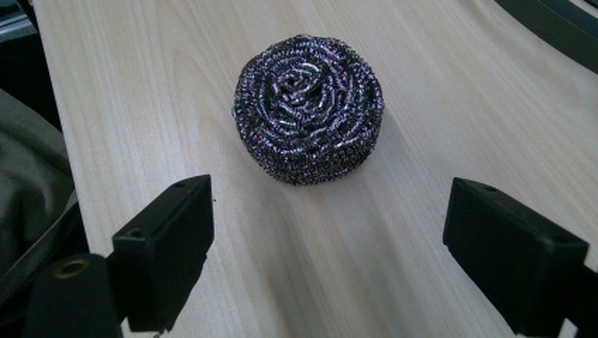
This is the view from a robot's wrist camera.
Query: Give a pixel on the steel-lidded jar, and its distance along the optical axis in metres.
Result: I don't see a steel-lidded jar.
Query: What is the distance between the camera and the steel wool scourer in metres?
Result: 0.110 m.
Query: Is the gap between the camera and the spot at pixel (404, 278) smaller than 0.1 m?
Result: No.
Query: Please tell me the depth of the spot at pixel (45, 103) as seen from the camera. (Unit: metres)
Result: 0.267 m.
